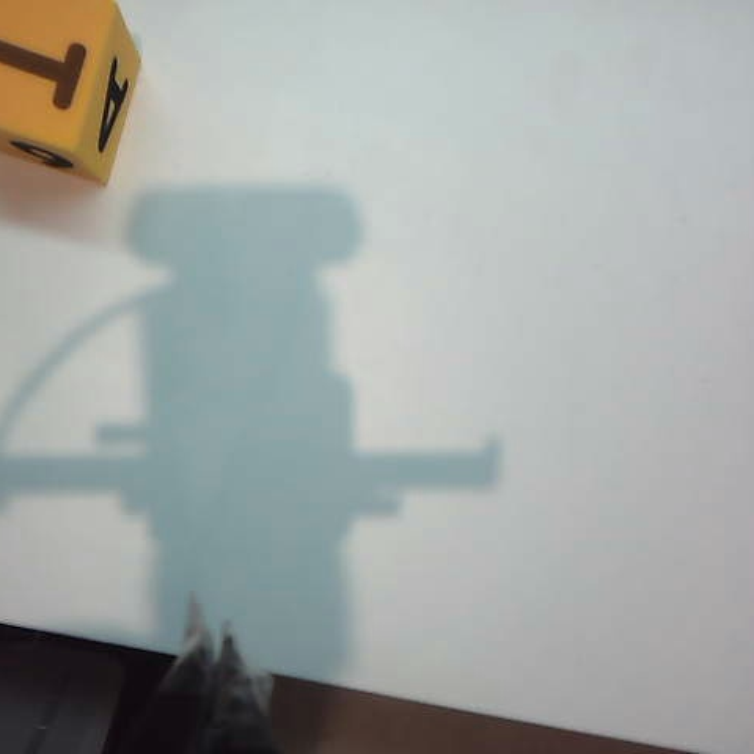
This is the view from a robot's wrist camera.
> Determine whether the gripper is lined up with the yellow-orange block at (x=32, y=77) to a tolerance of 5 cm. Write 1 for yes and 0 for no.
0
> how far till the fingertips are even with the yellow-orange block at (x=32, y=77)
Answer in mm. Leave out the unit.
180
